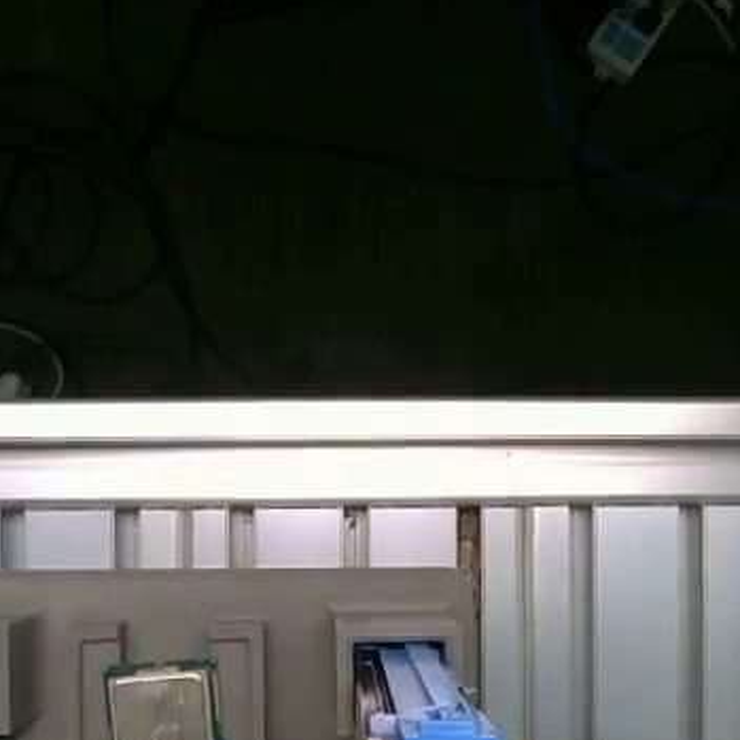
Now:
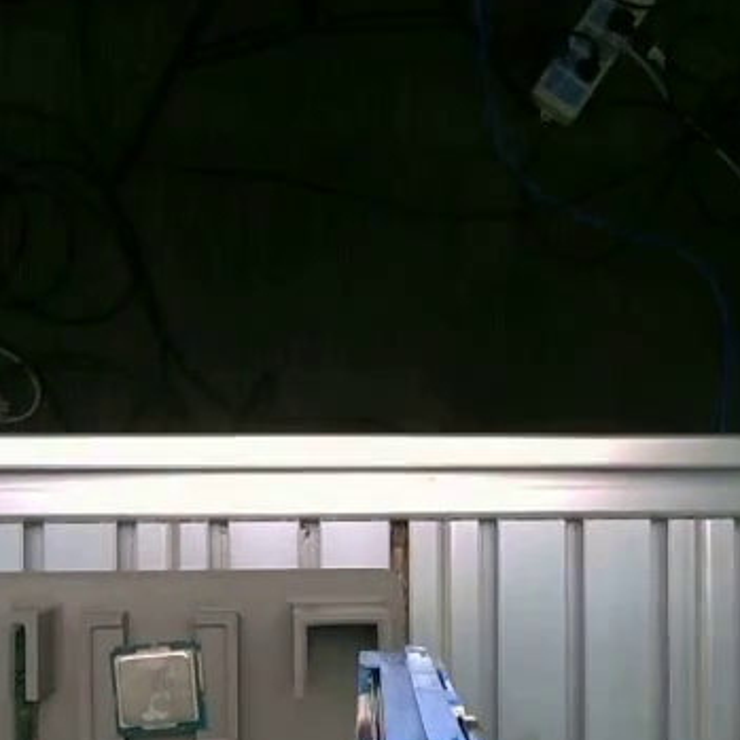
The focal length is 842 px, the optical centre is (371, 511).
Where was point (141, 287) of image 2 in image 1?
[168, 263]
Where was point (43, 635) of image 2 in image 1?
[17, 650]
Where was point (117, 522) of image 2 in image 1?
[116, 509]
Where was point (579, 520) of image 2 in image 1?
[697, 506]
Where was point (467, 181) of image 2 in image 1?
[516, 145]
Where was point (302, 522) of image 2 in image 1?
[346, 509]
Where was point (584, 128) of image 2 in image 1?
[641, 85]
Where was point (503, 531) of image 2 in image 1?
[600, 520]
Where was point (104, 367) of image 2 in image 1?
[130, 349]
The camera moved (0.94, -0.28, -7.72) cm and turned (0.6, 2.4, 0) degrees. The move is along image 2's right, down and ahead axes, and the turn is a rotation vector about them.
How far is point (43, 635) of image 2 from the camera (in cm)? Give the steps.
In image 1: (17, 650)
Lens distortion: small
Corrected for the turn = (17, 650) rotated by (-0.6, -2.4, 0) degrees = (-26, 662)
Shift in x = -26 - 43 = -69 px
Pixels from centre = -26 - 371 = -397 px
Depth = (focal length * move right - pixels from centre * move ahead) / shift = (842 * 0.94 - (-397) * (-7.72)) / (-69) = (791.48 - 3064.84) / (-69) = -2273.36 / (-69) = 32.9 cm
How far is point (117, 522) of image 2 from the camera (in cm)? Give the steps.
In image 1: (116, 509)
Lens distortion: small
Corrected for the turn = (116, 509) rotated by (-0.6, -2.4, 0) degrees = (77, 518)
Shift in x = 77 - 117 = -40 px
Pixels from centre = 77 - 371 = -294 px
Depth = (focal length * move right - pixels from centre * move ahead) / shift = (842 * 0.94 - (-294) * (-7.72)) / (-40) = (791.48 - 2269.68) / (-40) = -1478.2 / (-40) = 37.0 cm
